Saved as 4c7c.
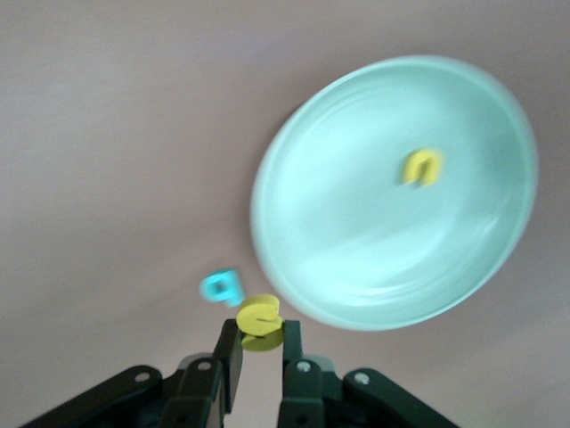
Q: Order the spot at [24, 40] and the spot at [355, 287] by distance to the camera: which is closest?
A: The spot at [24, 40].
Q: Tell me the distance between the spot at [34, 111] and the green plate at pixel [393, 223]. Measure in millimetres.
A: 259 millimeters.
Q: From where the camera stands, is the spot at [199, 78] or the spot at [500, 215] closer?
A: The spot at [199, 78].
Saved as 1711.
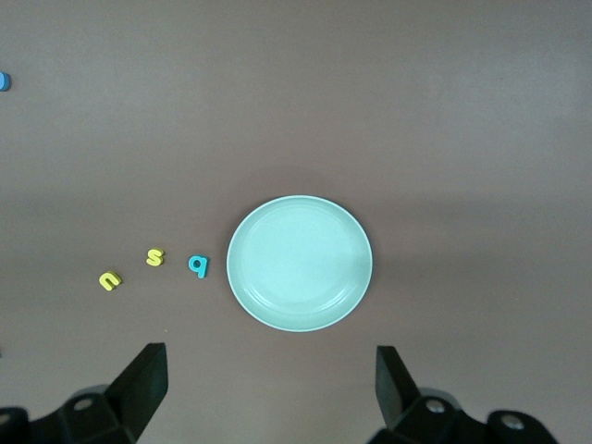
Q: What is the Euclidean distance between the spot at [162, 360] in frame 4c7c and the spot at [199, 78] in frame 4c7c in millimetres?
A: 233 millimeters.
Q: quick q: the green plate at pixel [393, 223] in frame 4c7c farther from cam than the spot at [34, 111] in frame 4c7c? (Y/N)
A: Y.
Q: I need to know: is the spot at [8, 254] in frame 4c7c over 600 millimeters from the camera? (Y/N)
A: N.
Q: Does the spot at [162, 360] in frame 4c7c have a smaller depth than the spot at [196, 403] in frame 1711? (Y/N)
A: Y.
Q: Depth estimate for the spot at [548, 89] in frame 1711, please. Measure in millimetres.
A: 459 millimeters.
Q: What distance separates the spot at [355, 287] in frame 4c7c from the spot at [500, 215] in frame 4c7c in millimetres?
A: 123 millimeters.
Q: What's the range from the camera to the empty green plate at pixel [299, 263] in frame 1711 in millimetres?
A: 510 millimeters.
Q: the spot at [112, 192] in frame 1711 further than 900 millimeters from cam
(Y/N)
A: N.
